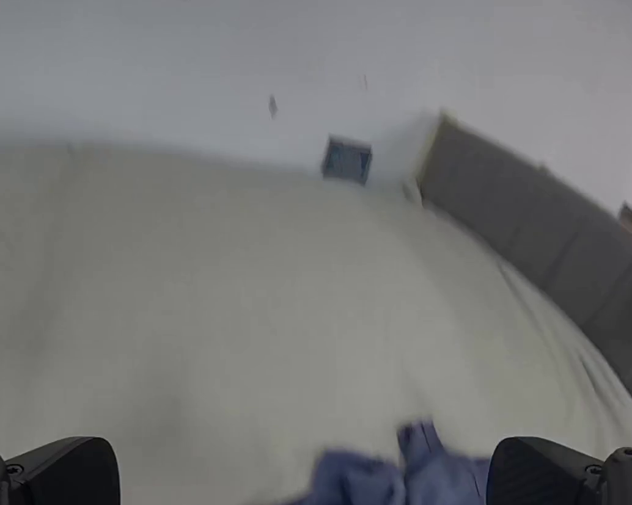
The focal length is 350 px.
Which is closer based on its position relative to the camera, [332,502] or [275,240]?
[332,502]

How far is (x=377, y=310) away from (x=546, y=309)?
0.463 meters

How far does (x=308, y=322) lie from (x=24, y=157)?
72.5 cm

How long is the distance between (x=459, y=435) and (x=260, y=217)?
1.700ft

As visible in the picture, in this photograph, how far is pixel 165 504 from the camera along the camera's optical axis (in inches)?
8.94

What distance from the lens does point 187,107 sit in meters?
0.937

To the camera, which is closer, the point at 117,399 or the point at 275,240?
the point at 117,399

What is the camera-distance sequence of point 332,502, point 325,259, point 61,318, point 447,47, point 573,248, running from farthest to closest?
point 447,47, point 573,248, point 325,259, point 61,318, point 332,502

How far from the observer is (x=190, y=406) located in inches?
12.44

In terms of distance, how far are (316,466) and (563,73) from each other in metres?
1.908

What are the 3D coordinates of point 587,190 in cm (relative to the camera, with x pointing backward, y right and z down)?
(-189.1, 184.4, -44.3)

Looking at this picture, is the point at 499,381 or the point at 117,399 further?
the point at 499,381

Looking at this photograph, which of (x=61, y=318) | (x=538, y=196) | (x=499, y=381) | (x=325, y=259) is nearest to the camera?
(x=61, y=318)

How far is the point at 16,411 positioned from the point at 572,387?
2.777 ft

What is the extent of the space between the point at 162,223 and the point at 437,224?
73.1cm

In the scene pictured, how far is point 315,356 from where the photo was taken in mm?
433

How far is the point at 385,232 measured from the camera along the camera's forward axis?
2.637 ft

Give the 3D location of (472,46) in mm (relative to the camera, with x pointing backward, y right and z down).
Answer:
(-1102, 598, -788)

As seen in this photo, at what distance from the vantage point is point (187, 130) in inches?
38.52

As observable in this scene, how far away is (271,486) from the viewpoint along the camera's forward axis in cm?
27.7

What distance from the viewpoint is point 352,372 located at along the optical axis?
0.429 metres

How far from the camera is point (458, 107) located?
1244 millimetres

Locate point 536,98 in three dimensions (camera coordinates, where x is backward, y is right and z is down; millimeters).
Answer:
(-1332, 1038, -735)
